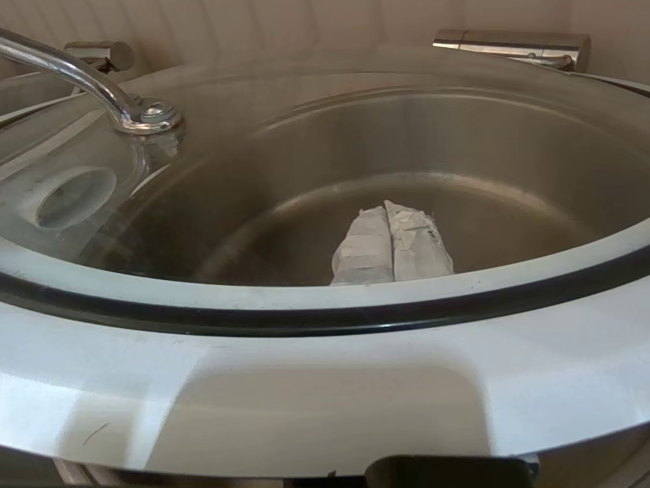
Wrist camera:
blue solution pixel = Not in view
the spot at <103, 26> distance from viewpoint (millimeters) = 634
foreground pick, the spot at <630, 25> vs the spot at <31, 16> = spot at <630, 25>
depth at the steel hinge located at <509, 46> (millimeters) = 334
